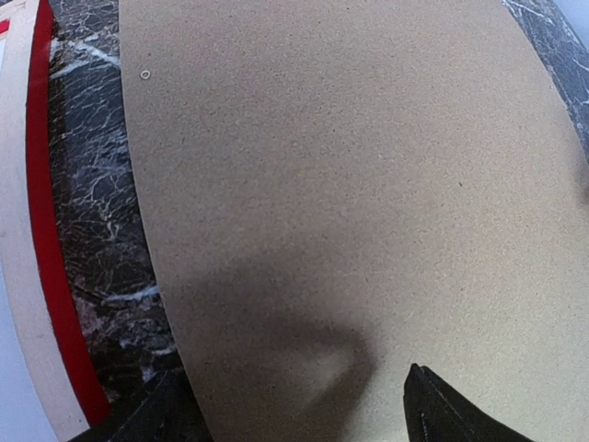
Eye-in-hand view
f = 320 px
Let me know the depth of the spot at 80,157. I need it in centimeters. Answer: That's 10 cm.
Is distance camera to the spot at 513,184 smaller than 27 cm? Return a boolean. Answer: true
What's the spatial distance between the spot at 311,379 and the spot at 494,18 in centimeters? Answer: They're about 28 cm apart.
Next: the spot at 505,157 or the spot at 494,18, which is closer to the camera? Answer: The spot at 505,157 is closer.
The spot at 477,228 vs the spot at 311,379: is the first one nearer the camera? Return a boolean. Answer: false
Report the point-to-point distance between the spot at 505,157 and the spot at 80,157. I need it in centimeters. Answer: It's about 21 cm.
